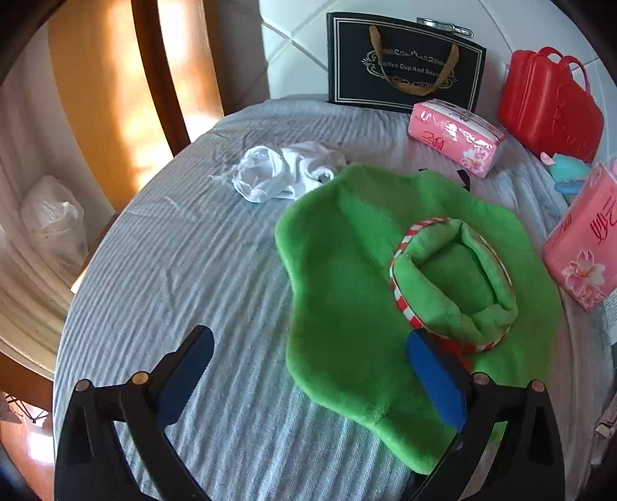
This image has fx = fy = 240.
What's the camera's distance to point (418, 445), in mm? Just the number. 74
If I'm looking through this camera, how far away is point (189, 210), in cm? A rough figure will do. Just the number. 19
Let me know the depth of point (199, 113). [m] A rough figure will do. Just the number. 0.36
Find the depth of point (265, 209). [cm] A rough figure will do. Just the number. 18
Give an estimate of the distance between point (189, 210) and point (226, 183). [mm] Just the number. 44
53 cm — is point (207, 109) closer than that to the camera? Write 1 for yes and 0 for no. 1
